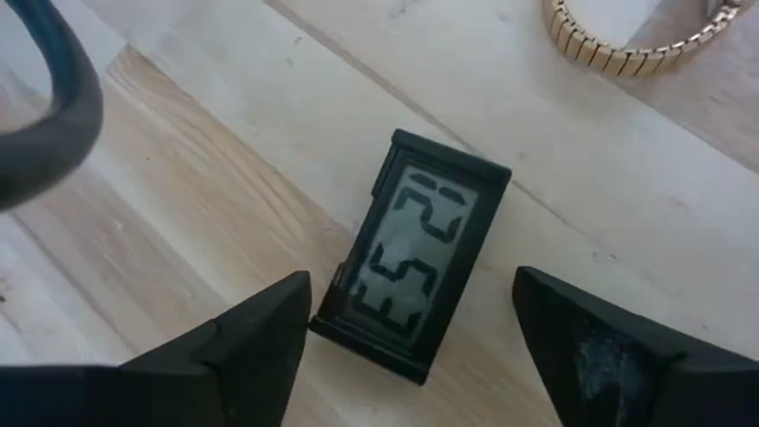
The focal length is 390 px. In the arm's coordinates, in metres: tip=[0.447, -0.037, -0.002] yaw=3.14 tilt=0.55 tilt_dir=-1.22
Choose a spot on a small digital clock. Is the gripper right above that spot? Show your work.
Small digital clock: pixel (413, 256)
Spot straight below the gripper: (417, 284)
Error right in the image ≈ -0.001 m
Error up in the image ≈ 0.008 m
Image right, in the arm's axes = (cos(yaw), sin(yaw)) = (cos(3.14), sin(3.14)) = (-1.000, 0.002)
Image up, in the arm's axes = (-sin(yaw), cos(yaw)) = (-0.002, -1.000)
Move = error right × image right + error up × image up = -0.001 × (-1.000, 0.002) + 0.008 × (-0.002, -1.000) = (0.001, -0.008) m
Goal = tip + move = (0.447, -0.037) + (0.001, -0.008) = (0.448, -0.045) m
Distance to move = √(0.001² + (-0.008)²) = 0.008 m
Lined up (within 0.02 m)? 0.008 < 0.02, so yes
